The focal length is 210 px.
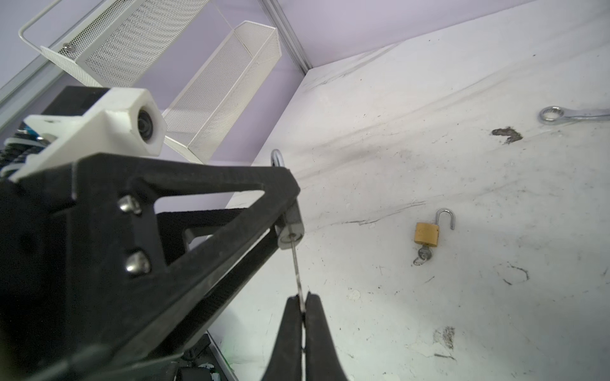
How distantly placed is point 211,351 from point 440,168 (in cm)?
44.8

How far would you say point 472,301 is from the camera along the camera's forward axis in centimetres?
21.6

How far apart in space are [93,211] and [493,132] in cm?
40.0

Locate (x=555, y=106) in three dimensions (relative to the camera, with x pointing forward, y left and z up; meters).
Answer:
(0.262, -0.312, 0.089)

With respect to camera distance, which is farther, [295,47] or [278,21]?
[295,47]

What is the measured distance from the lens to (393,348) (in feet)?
0.76

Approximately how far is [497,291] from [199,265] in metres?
0.28

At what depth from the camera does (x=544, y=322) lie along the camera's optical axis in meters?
0.18

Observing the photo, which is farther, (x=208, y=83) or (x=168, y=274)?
(x=208, y=83)

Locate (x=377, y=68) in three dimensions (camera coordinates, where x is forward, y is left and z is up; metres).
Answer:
(0.511, -0.182, 0.260)

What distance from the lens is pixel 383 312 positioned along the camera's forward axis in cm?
25.3

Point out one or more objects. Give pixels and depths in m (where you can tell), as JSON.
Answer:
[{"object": "brass lock", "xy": [427, 233], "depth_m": 0.261}, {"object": "key", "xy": [297, 264]}]

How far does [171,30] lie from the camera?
1.298 ft

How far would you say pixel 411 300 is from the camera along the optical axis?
244 millimetres

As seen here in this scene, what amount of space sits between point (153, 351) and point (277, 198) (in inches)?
2.81

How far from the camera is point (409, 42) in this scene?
0.49m

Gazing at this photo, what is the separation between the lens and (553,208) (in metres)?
0.22

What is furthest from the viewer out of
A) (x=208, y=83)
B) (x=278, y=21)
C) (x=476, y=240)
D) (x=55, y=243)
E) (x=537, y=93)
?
(x=278, y=21)
